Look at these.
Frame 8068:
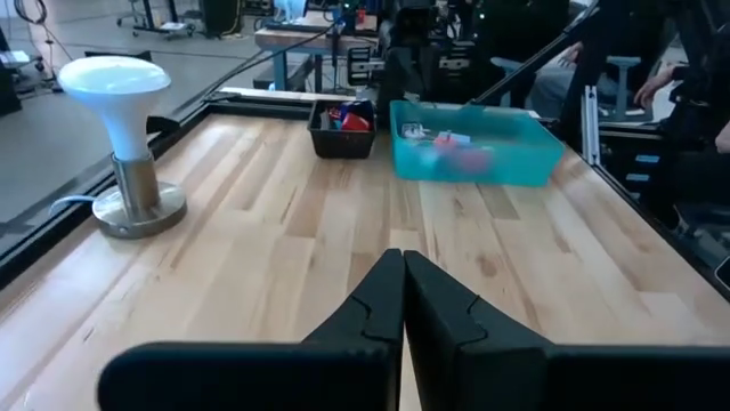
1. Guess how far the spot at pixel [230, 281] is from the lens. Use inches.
roughly 14.8 in
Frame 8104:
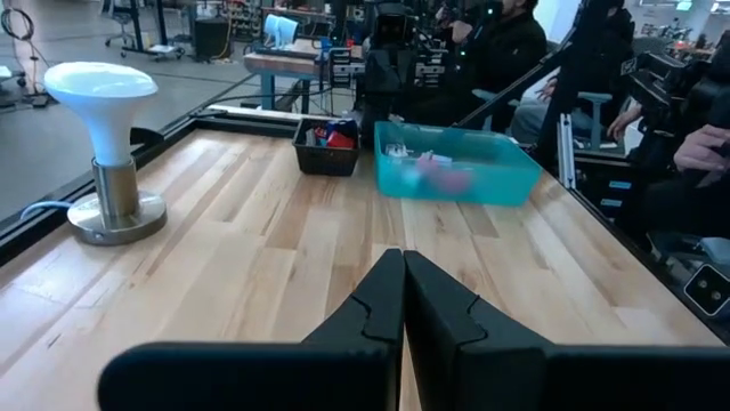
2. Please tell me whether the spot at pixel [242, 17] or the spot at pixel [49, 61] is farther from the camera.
the spot at pixel [242, 17]
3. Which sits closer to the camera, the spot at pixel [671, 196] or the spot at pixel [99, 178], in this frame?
the spot at pixel [99, 178]
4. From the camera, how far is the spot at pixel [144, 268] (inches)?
roughly 15.1 in
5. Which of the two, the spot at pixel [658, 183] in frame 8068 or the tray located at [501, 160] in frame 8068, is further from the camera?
the spot at pixel [658, 183] in frame 8068
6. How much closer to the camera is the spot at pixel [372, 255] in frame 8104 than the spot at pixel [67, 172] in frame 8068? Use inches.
66.1 in
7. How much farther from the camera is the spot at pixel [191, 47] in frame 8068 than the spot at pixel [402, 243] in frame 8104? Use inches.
143.1 in
